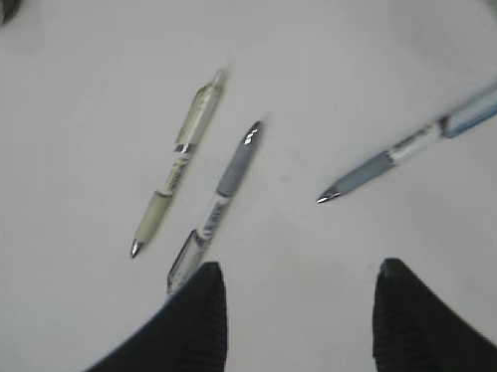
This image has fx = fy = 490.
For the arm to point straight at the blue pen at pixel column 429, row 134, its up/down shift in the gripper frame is 0.03 metres down.
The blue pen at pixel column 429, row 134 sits 0.20 metres from the gripper's fingertips.
